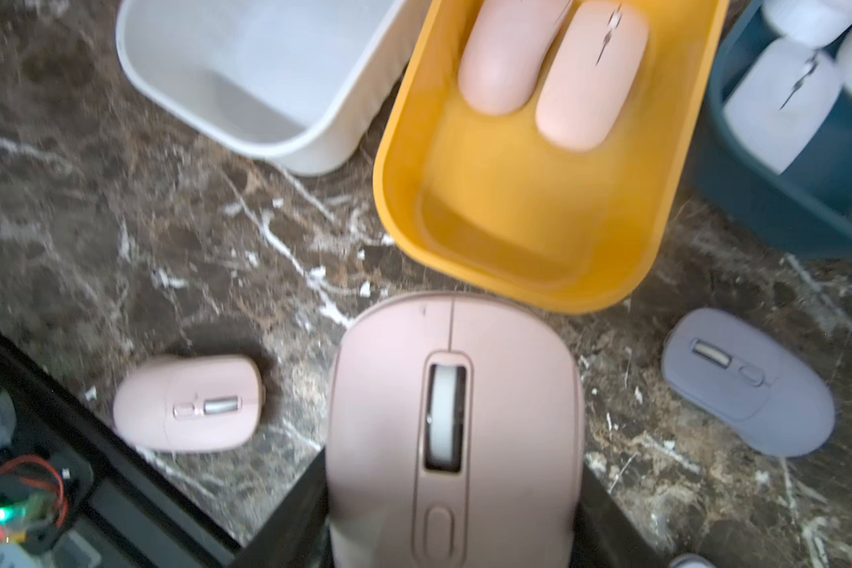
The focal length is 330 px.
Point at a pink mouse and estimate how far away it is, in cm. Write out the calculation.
Location: (527, 6)
Edges: (475, 22), (545, 54)
Span in the image = sqrt((545 - 475)^2 + (54 - 22)^2) = 77 px
Real span ≈ 5.4 cm
Depth = focal length * real span / span in the image = 330 * 5.4 / 77 = 23.1 cm
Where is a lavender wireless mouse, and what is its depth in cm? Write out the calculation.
Location: (728, 368)
Edges: (723, 420), (779, 344)
Span in the image = sqrt((779 - 723)^2 + (420 - 344)^2) = 94 px
Real span ≈ 5.5 cm
Depth = focal length * real span / span in the image = 330 * 5.5 / 94 = 19.3 cm
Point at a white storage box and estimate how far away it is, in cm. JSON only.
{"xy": [273, 59], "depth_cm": 27.6}
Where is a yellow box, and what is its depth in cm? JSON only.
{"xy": [540, 222], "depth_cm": 25.0}
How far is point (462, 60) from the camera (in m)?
0.246
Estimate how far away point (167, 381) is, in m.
0.221
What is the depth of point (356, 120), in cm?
23.4
